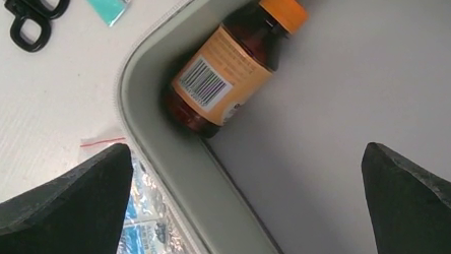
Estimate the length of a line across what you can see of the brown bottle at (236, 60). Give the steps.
True span ≈ 4.2 cm
Opposite edges: (210, 38), (263, 84)
Span in pixels = sqrt((263 - 210)^2 + (84 - 38)^2) = 70 px
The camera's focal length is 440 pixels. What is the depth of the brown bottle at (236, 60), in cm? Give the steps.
Depth = focal length * true span / span in pixels = 440 * 4.2 / 70 = 26.4 cm
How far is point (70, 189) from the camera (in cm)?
9.9
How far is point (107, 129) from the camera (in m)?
0.331
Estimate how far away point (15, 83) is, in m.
0.348
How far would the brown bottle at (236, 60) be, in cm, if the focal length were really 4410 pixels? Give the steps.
Depth = focal length * true span / span in pixels = 4410 * 4.2 / 70 = 264.6 cm
